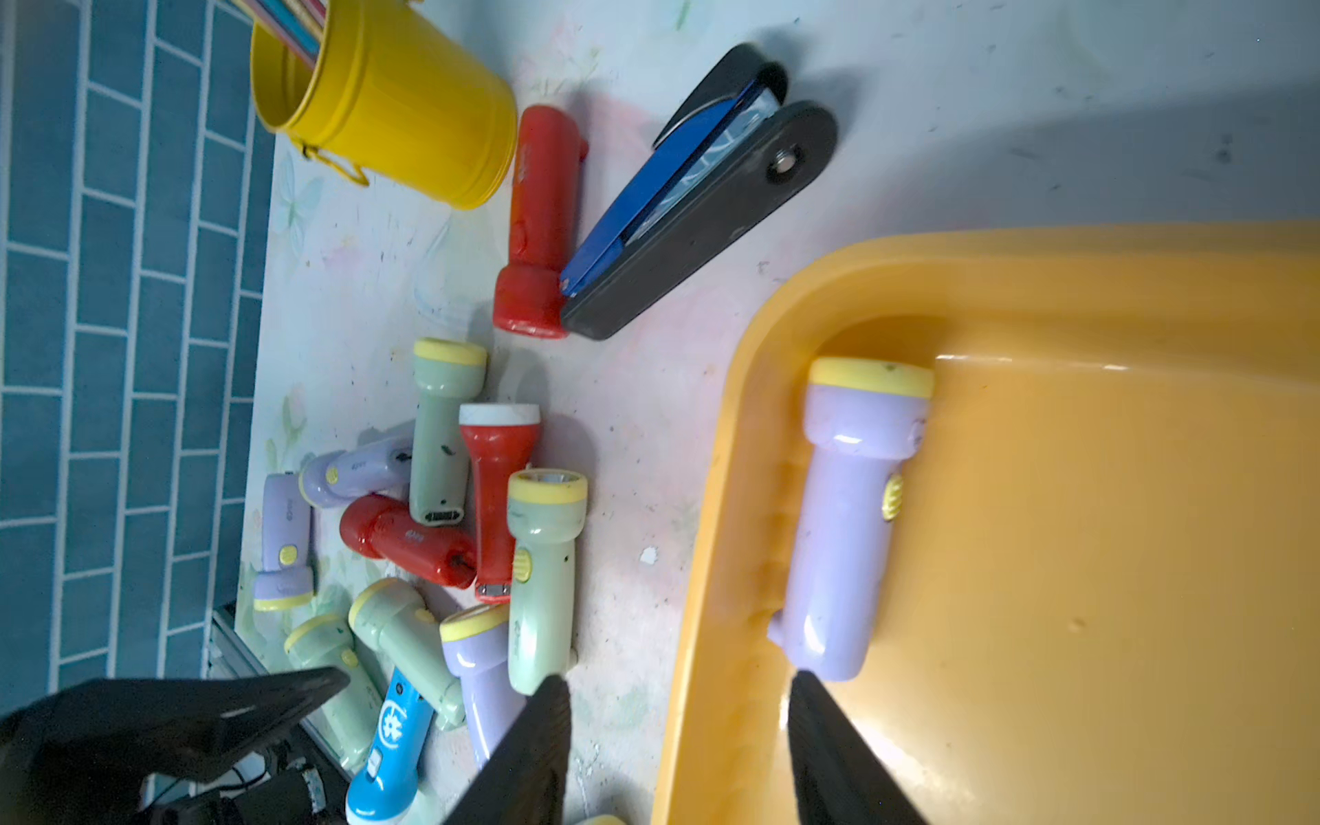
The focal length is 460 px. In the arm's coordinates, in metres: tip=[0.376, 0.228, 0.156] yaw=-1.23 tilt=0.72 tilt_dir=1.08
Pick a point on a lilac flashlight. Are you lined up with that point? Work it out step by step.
Lilac flashlight: at (850, 515)
Where the gripper would land if lowered vertically: (804, 572)
Offset right in the picture: about 0.018 m
Offset up in the picture: about 0.023 m
Picture right, in the arm's axes = (cos(yaw), sin(yaw)) = (cos(-1.23), sin(-1.23)) = (0.334, -0.942)
Picture up, in the arm's axes = (-sin(yaw), cos(yaw)) = (0.942, 0.334)
Move = offset right * picture right + offset up * picture up = 0.018 * (0.334, -0.942) + 0.023 * (0.942, 0.334) = (0.028, -0.009) m
Target = tip + move = (0.376, 0.228) + (0.028, -0.009) = (0.404, 0.219) m
Length of the move = sqrt(0.028^2 + (-0.009)^2) = 0.029 m
Lined up (within 0.02 m)? 0.029 >= 0.02, so no
